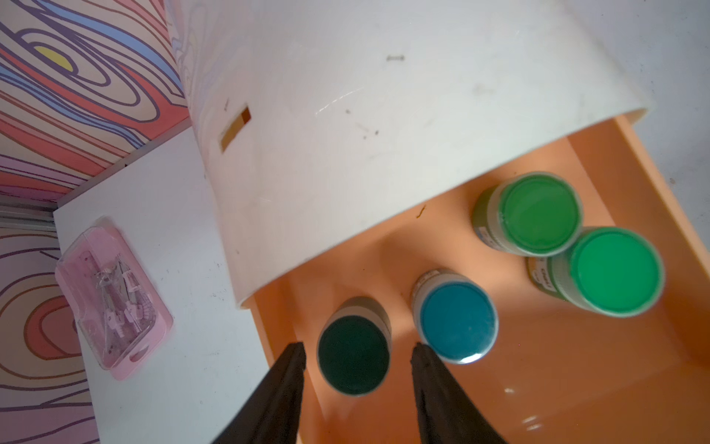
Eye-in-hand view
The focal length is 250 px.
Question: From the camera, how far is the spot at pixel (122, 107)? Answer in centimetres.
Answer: ~35.8 centimetres

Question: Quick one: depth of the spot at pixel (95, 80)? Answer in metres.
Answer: ~0.316 metres

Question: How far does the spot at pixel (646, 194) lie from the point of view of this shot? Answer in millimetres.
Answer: ~111 millimetres

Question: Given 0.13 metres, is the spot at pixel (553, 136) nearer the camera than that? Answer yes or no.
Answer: yes

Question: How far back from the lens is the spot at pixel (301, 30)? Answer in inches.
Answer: ~3.5 inches

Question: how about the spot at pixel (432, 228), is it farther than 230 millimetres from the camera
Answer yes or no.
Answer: no

